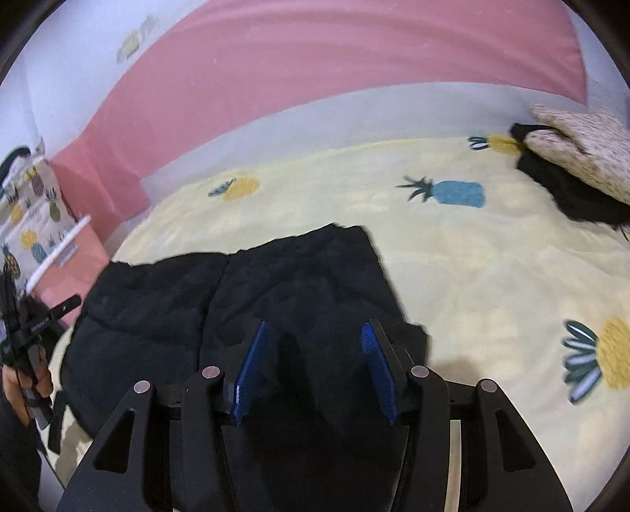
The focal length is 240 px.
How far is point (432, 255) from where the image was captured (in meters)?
0.297

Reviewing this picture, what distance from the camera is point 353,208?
42.5 cm

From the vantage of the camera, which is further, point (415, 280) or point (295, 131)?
point (295, 131)

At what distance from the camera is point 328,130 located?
586mm

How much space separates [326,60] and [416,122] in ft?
0.917

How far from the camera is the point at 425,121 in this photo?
1.631ft

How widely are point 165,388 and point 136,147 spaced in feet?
3.565

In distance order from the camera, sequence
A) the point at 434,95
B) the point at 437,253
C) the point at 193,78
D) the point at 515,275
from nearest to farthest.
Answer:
the point at 515,275
the point at 437,253
the point at 434,95
the point at 193,78

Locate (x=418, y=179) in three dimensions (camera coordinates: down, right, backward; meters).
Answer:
(-0.171, 0.211, -0.435)

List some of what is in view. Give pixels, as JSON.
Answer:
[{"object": "beige knitted garment", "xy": [582, 153]}]

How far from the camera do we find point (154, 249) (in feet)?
1.820

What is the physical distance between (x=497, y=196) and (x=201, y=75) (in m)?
0.827

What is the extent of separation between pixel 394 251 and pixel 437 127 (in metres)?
0.431

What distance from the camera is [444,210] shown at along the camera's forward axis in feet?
1.164

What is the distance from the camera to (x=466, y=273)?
0.852 ft

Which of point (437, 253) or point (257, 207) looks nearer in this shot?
point (437, 253)

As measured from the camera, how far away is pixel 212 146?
687 millimetres

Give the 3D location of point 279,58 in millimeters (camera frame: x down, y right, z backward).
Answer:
(-535, -89, -458)
